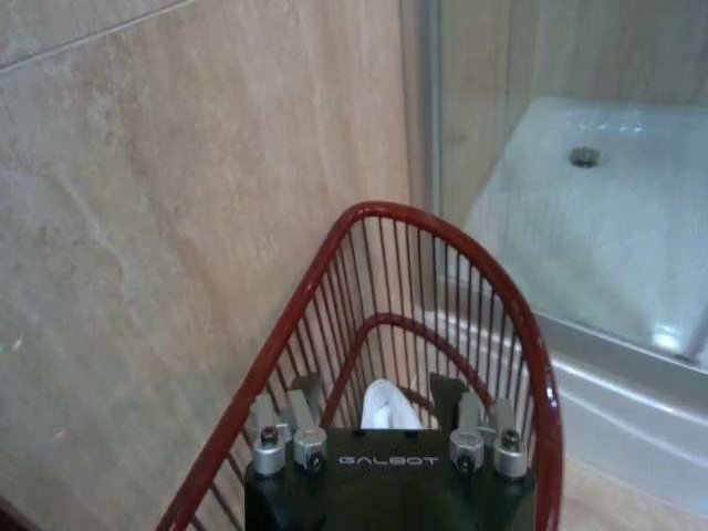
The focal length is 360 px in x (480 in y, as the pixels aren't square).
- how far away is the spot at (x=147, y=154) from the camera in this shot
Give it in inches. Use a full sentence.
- The spot at (x=147, y=154) has a depth from the camera of 9.2 inches.
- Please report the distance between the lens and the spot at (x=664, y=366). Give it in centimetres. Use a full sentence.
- Measured from the camera, the spot at (x=664, y=366) is 46.6 centimetres away.
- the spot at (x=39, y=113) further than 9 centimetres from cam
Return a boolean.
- true
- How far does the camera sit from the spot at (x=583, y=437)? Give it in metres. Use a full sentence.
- Measured from the camera, the spot at (x=583, y=437) is 0.572 metres away.
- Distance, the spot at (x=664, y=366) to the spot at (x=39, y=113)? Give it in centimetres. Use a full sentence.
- The vector from the spot at (x=664, y=366) to the spot at (x=39, y=113) has a length of 64.7 centimetres.
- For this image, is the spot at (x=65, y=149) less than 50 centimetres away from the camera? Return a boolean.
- true
